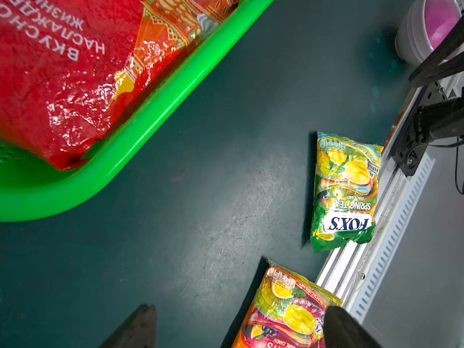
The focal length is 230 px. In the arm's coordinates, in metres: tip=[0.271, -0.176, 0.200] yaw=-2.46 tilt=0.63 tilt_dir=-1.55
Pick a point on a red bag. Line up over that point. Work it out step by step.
Red bag: at (46, 63)
Where the gripper would land: (175, 239)
Gap right in the picture ≈ -0.092 m
Gap up in the picture ≈ 0.125 m
Picture right, in the arm's axes = (cos(yaw), sin(yaw)) = (cos(-2.46), sin(-2.46)) = (-0.777, -0.630)
Picture up, in the arm's axes = (-sin(yaw), cos(yaw)) = (0.630, -0.777)
Move = gap right × picture right + gap up × picture up = -0.092 × (-0.777, -0.630) + 0.125 × (0.630, -0.777) = (0.150, -0.039) m
Target = tip + move = (0.271, -0.176) + (0.150, -0.039) = (0.421, -0.215) m
Distance to move = √(0.150² + (-0.039)²) = 0.155 m
Lined up before moving (within 0.02 m)? 0.155 ≥ 0.02, so no
